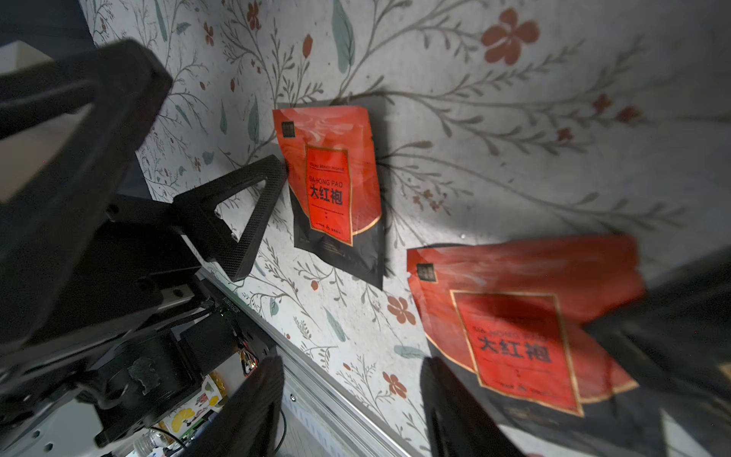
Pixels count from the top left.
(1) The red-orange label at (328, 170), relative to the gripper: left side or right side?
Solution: left
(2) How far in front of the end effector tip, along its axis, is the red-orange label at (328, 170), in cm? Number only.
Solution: 7.3
